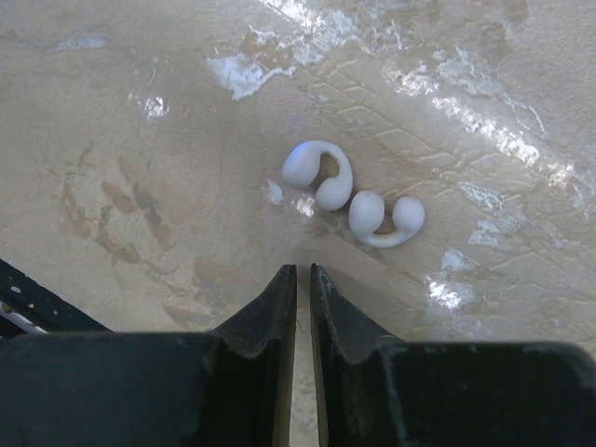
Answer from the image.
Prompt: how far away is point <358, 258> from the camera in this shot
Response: 6.0 in

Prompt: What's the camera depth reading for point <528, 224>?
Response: 5.4 in

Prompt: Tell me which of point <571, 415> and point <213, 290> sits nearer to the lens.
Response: point <571, 415>

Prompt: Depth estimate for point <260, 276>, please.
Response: 6.4 in

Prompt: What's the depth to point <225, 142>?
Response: 5.9 in

